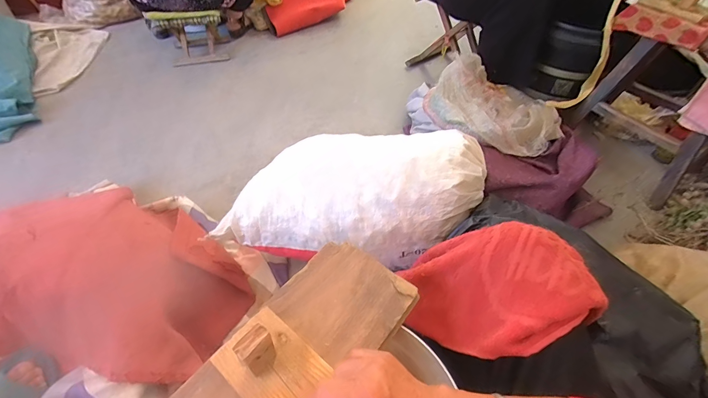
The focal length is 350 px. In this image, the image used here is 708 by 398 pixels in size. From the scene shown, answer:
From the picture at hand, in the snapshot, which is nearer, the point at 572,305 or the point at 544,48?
the point at 572,305

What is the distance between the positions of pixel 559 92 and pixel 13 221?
4.652 ft

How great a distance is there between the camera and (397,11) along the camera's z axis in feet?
6.03

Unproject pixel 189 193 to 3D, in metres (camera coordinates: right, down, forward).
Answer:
(-0.486, -0.016, 1.029)

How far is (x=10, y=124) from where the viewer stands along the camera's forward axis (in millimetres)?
1194

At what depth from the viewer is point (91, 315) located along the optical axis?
58.4 cm

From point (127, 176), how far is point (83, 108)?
0.45 meters

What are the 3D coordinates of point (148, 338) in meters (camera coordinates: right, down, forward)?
(-0.354, 0.240, 0.600)

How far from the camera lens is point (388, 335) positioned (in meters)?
0.46

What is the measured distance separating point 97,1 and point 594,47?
210.5 cm

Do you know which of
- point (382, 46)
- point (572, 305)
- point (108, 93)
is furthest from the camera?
point (382, 46)

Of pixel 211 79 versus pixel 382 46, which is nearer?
pixel 211 79

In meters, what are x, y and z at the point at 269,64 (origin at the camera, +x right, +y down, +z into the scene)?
(-0.372, -0.590, 1.528)

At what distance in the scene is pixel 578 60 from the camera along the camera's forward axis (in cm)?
96.6

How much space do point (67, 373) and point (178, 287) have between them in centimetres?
22.3

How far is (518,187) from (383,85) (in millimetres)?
781

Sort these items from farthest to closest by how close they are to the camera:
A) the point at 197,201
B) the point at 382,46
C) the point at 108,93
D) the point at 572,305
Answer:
the point at 382,46 → the point at 108,93 → the point at 197,201 → the point at 572,305

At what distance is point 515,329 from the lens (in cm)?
40.7

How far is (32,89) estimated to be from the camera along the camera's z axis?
4.440 feet

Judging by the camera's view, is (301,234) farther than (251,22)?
No

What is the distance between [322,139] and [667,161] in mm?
1073

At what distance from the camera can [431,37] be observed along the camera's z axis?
1607 millimetres

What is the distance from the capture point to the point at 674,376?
460 mm
